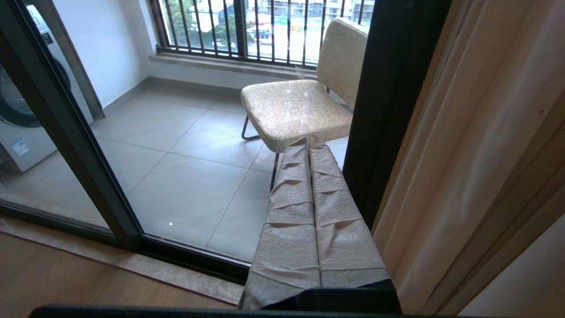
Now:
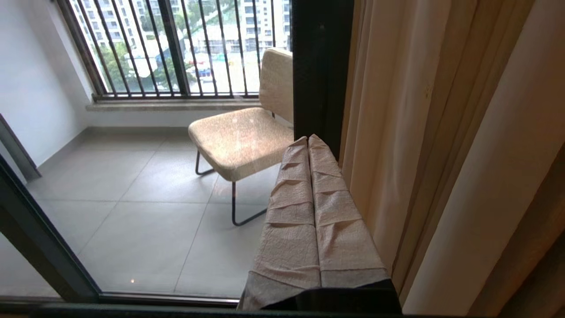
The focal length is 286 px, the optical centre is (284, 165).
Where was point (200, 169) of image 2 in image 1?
[246, 134]
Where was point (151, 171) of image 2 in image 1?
[200, 128]
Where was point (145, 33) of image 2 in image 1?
out of view
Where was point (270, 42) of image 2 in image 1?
[336, 10]
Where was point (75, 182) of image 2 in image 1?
[132, 127]
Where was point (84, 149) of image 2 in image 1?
[143, 97]
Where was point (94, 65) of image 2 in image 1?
[161, 16]
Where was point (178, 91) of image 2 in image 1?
[236, 51]
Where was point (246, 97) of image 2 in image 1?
[302, 67]
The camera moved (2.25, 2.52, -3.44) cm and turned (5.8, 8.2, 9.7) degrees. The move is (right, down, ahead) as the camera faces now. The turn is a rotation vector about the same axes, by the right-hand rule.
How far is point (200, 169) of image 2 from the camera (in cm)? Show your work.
Match in image 1: (246, 134)
Lens distortion: small
Corrected for the turn = (246, 134) rotated by (-5.8, -8.2, -9.7) degrees = (201, 173)
Disparity in y = 173 − 169 = 4 px, too small to triangulate
Estimated depth ≈ 186.4 cm
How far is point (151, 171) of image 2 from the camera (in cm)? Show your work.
Match in image 1: (200, 128)
Lens distortion: small
Corrected for the turn = (200, 128) rotated by (-5.8, -8.2, -9.7) degrees = (151, 175)
Disparity in y = 175 − 171 = 4 px, too small to triangulate
Estimated depth ≈ 189.9 cm
